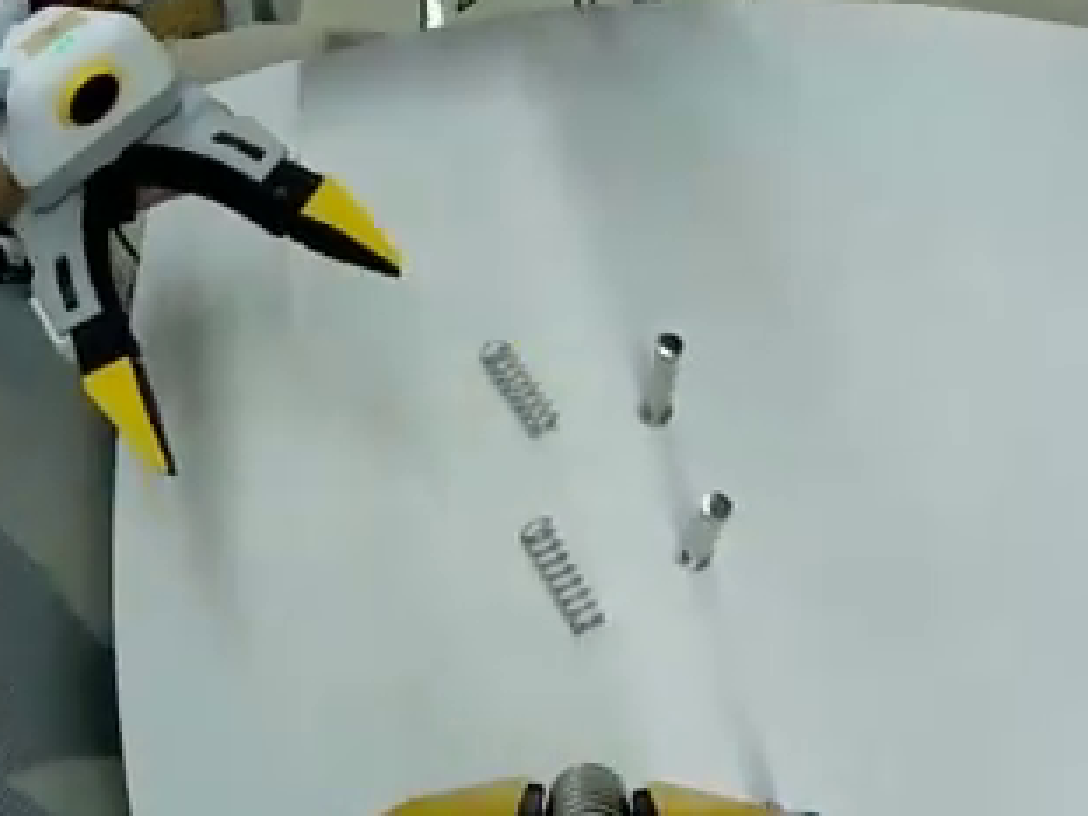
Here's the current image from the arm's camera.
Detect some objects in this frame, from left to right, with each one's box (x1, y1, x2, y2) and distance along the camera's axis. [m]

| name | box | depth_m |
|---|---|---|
| small metal cylinder | [640, 333, 686, 427] | 0.303 |
| small metal cylinder | [679, 490, 731, 571] | 0.286 |

